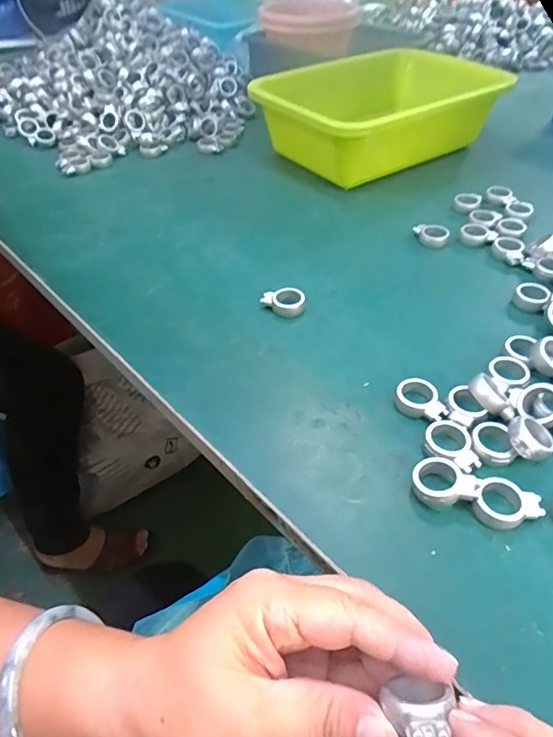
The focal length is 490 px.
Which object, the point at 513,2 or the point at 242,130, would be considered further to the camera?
the point at 513,2

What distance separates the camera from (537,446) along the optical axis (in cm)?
27.0

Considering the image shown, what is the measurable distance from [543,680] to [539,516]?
0.075 meters

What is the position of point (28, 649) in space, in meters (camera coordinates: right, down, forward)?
(-0.112, 0.126, 0.222)

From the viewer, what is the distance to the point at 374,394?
323mm

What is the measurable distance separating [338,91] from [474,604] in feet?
2.097

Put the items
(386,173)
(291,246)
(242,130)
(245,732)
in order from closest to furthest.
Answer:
(245,732), (291,246), (386,173), (242,130)

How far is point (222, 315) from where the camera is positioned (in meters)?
0.386

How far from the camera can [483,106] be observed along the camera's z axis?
0.546 metres

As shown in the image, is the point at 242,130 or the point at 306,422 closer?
the point at 306,422

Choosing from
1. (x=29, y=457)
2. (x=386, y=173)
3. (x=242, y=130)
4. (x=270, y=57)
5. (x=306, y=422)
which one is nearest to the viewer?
(x=306, y=422)

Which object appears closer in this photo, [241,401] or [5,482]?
[241,401]

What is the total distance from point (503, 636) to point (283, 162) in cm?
53.3

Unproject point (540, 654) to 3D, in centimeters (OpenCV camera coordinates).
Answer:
(11.4, 12.4, 21.4)

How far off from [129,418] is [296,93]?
621 millimetres

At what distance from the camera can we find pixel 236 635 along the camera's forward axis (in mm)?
185

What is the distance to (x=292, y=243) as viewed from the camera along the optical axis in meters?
0.459

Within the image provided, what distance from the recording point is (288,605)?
7.37 inches

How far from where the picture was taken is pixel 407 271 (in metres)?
0.425

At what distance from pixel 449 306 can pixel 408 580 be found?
0.732 feet

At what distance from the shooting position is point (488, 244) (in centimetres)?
44.5

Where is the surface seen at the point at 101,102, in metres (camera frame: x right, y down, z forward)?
(-0.224, -0.342, 0.633)

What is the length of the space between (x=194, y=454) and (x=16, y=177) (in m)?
0.669
